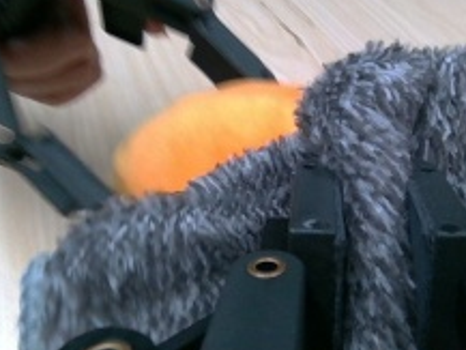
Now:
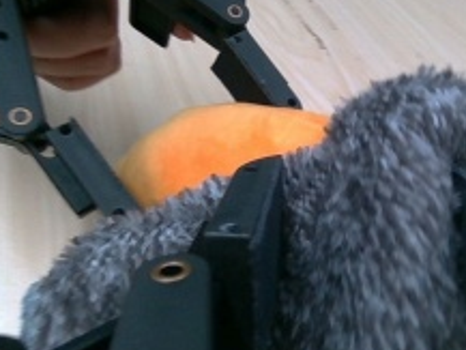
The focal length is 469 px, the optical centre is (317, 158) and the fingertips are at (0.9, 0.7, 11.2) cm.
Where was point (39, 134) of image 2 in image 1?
[17, 146]
